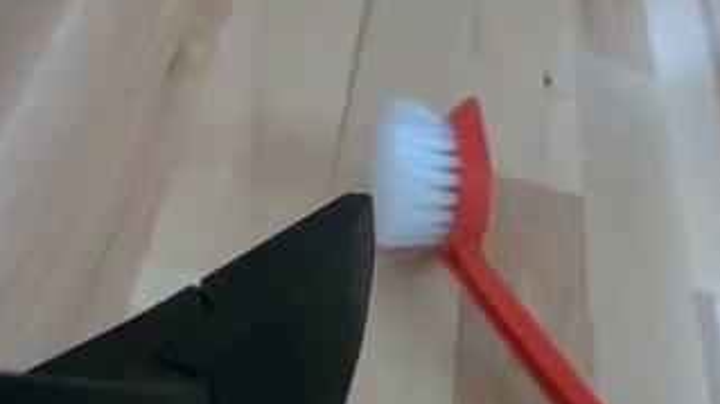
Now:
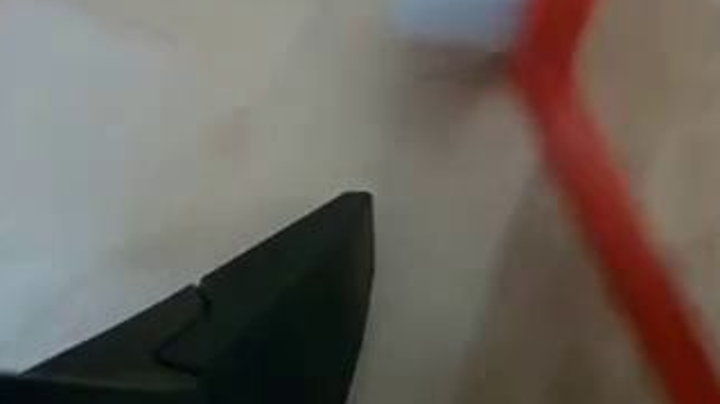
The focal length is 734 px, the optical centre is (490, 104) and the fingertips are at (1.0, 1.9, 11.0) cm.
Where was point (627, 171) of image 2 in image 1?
[508, 294]
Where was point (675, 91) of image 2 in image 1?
[522, 244]
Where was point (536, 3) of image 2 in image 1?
[458, 221]
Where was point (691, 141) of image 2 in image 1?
[537, 270]
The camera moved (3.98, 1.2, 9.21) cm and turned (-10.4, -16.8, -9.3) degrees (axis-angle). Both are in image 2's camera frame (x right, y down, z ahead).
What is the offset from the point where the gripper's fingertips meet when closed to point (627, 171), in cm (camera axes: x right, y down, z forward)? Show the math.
In image 1: (508, 294)
Lens distortion: small
Corrected for the turn = (508, 294) rotated by (10.4, 16.8, 9.3) degrees = (706, 180)
Shift in x = 706 - 627 = 79 px
Pixels from centre = 706 - 490 = 216 px
Depth = (focal length * move right - pixels from centre * move ahead) / shift = (734 * 3.98 - 216 * 9.21) / 79 = (2921.32 - 1989.36) / 79 = 931.96 / 79 = 11.8 cm
Right of the camera = (x - centre x) * depth / focal length = (627 - 490) * 11.8 / 734 = 2.2 cm
Down from the camera = (y - centre y) * depth / focal length = (171 - 104) * 11.8 / 734 = 1.1 cm
Offset = (right, down, depth) - fingertips = (2.2, 1.1, 11.8) - (1.0, 1.9, 11.0) = (1.2, -0.8, 0.8) cm
Would closing now pinch that exact spot? maybe
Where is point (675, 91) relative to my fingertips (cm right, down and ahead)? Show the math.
In image 1: (522, 244)
Lens distortion: small
Corrected for the turn = (522, 244) rotated by (10.4, 16.8, 9.3) degrees = (730, 134)
Shift in x = 730 - 675 = 55 px
Pixels from centre = 730 - 490 = 240 px
Depth = (focal length * move right - pixels from centre * move ahead) / shift = (734 * 3.98 - 240 * 9.21) / 55 = (2921.32 - 2210.4) / 55 = 710.92 / 55 = 12.9 cm
Right of the camera = (x - centre x) * depth / focal length = (675 - 490) * 12.9 / 734 = 3.3 cm
Down from the camera = (y - centre y) * depth / focal length = (91 - 104) * 12.9 / 734 = -0.2 cm
Offset = (right, down, depth) - fingertips = (3.3, -0.2, 12.9) - (1.0, 1.9, 11.0) = (2.3, -2.1, 1.9) cm
Would closing now pinch that exact spot? no
